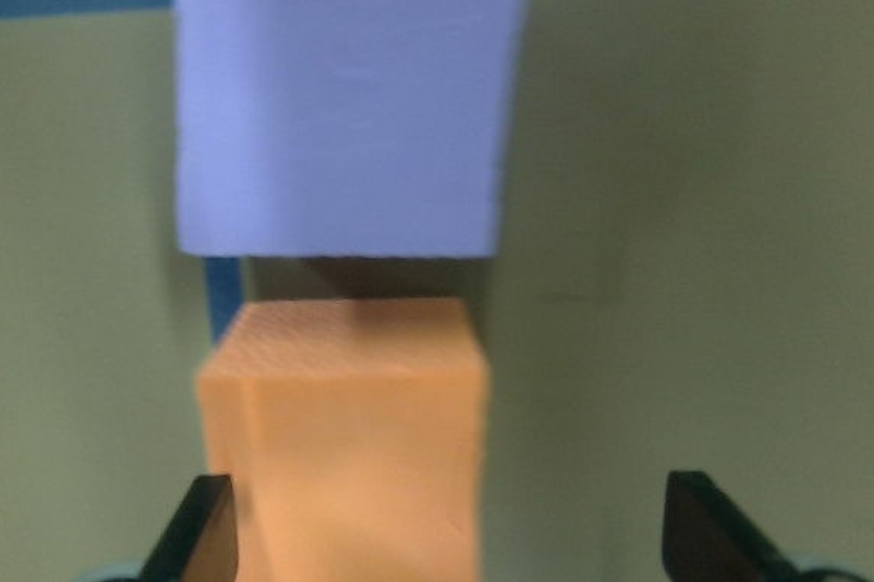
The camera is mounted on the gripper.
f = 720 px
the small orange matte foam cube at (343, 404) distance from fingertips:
3.2cm.
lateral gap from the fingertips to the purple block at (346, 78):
Left by 1.9cm.
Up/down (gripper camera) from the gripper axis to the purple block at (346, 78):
Up.
